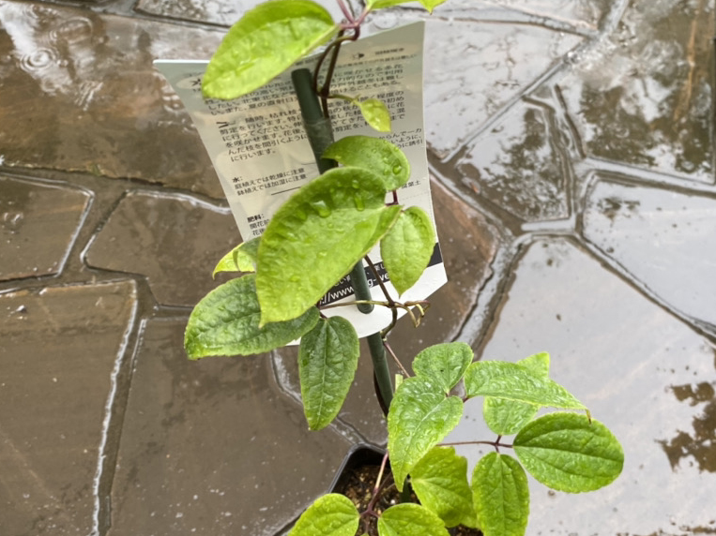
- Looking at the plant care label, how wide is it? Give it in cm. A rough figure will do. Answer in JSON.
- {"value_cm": 10}
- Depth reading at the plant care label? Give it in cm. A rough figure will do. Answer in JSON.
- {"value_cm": 32}
